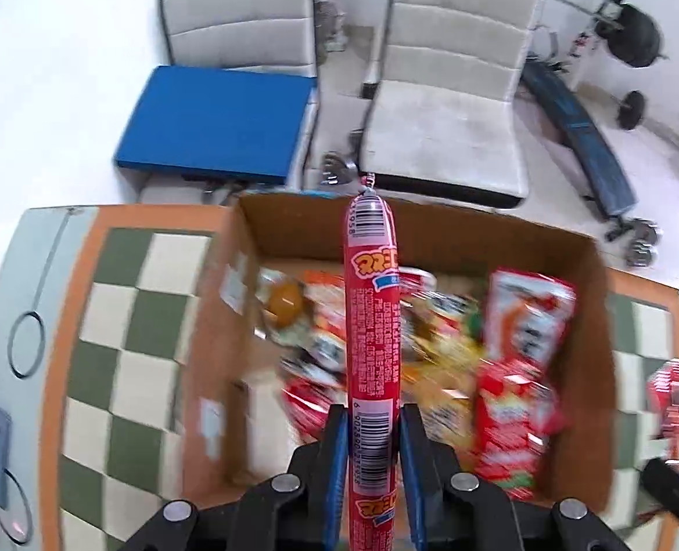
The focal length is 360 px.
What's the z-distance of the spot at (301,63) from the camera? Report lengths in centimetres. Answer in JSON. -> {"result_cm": 81.5}
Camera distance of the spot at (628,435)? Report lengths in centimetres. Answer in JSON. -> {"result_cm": 30.9}
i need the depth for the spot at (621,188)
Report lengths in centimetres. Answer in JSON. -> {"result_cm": 117.8}
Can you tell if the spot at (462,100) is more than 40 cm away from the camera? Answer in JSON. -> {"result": true}
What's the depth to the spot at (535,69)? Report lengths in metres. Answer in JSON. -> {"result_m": 1.356}
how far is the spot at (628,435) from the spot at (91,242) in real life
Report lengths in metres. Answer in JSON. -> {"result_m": 0.792}
